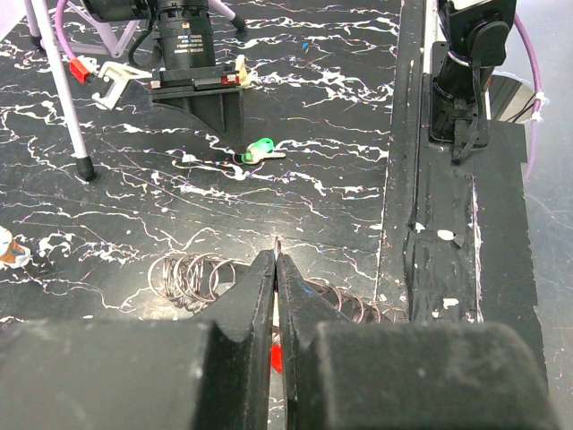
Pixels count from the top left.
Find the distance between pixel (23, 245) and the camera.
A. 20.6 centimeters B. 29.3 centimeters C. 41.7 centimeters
C. 41.7 centimeters
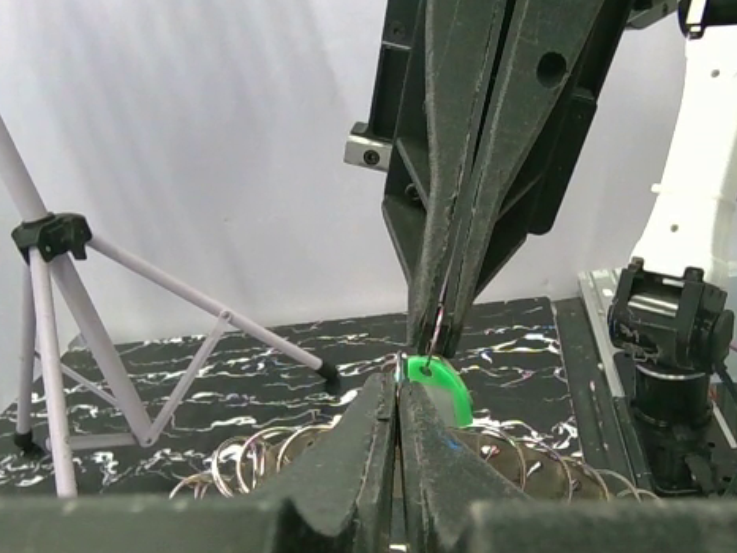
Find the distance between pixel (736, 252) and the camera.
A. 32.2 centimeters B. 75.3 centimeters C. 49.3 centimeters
B. 75.3 centimeters
